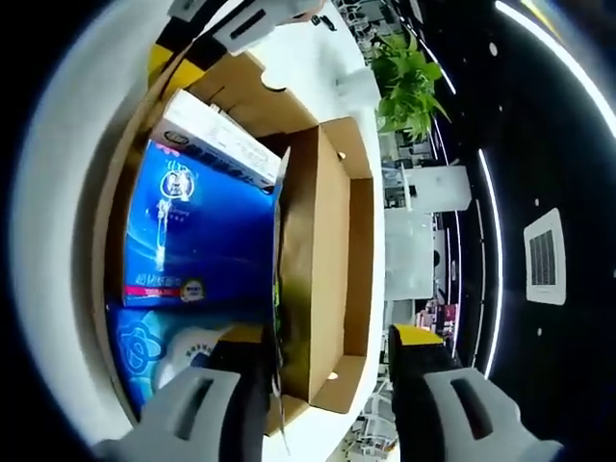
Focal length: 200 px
**Question:** Who's farther from the camera here, the folded-back lid at (332,250) or pixel (452,250)?
**Answer:** Pixel (452,250)

**Question:** How far off is the potted plant at (405,82) from whoever took this picture?
**Answer:** 16.3 in

**Question:** Which object has the greater depth, pixel (337,281) or the blue tissue pack at (192,231)?
**Answer:** Pixel (337,281)

